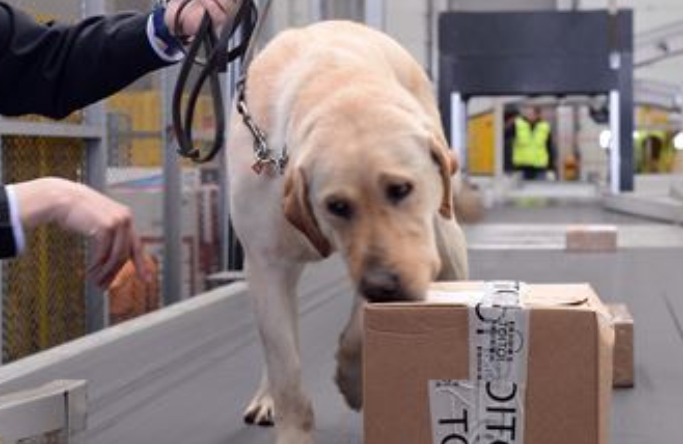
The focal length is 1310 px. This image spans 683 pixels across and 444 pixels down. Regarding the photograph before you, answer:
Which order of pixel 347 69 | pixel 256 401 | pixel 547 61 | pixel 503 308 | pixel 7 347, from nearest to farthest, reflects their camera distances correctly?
pixel 503 308
pixel 347 69
pixel 256 401
pixel 7 347
pixel 547 61

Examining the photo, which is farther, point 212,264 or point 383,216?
point 212,264

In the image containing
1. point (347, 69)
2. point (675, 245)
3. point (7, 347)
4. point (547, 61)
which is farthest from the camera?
point (547, 61)

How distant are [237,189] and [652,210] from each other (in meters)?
6.79

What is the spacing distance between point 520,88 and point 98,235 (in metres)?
8.05

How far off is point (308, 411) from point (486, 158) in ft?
40.8

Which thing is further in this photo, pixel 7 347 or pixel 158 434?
pixel 7 347

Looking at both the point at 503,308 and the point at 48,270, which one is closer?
the point at 503,308

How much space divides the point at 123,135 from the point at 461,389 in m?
4.26

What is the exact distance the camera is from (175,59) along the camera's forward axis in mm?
2459

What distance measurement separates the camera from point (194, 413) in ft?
9.42

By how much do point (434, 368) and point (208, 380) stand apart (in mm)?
1467

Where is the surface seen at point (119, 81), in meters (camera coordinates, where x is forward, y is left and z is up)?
(2.49, 0.43, 0.27)

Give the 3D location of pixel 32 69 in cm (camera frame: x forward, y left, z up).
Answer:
(246, 59, 29)

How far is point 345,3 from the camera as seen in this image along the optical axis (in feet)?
42.1

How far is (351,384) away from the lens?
233cm

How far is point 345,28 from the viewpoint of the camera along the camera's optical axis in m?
2.69

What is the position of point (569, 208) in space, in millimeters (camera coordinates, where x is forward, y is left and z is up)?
(9919, -1709, 105)

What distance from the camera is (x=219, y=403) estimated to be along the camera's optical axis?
2990 millimetres

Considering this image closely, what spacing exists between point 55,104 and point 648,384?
158cm

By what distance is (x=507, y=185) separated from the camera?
11.6 meters

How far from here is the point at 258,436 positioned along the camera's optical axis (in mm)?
2664

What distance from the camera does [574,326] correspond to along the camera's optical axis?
187 centimetres
